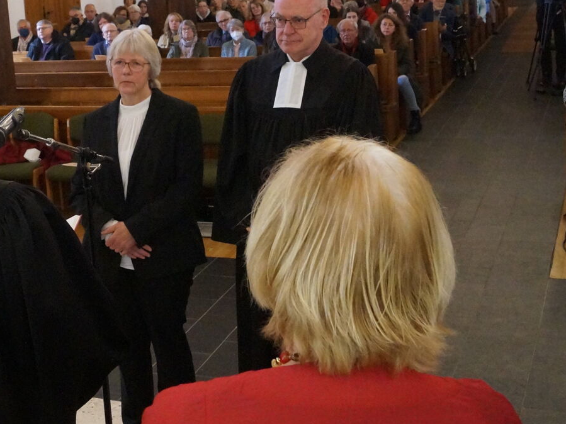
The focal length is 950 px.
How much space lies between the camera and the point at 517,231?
20.5ft

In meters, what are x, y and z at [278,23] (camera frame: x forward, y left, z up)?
(3.08, 0.01, 0.61)

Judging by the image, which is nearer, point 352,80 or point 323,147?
point 323,147

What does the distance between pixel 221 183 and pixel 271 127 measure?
28 cm

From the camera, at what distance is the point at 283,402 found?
1145 millimetres

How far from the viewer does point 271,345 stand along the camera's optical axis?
3.20 meters

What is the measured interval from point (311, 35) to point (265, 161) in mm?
432

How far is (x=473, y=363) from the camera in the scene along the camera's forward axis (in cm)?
429

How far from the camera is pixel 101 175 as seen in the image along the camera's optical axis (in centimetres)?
327

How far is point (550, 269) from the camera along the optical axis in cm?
551

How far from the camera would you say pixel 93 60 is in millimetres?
9715

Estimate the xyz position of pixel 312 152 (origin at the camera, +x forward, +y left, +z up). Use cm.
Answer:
(127, -4, 8)

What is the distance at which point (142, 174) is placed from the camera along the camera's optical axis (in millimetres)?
3211

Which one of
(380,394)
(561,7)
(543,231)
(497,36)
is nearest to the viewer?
(380,394)

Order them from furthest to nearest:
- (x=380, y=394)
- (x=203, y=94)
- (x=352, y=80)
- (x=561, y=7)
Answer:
(x=561, y=7) → (x=203, y=94) → (x=352, y=80) → (x=380, y=394)

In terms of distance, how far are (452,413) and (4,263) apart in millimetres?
1146

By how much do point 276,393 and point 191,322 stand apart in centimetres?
378

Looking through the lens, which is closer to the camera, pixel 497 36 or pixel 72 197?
pixel 72 197

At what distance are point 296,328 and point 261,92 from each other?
6.63 feet

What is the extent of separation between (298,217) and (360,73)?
1.97 metres

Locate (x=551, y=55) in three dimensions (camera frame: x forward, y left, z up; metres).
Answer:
(12.39, -3.45, 2.02)

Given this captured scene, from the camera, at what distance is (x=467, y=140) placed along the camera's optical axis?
8.91 metres
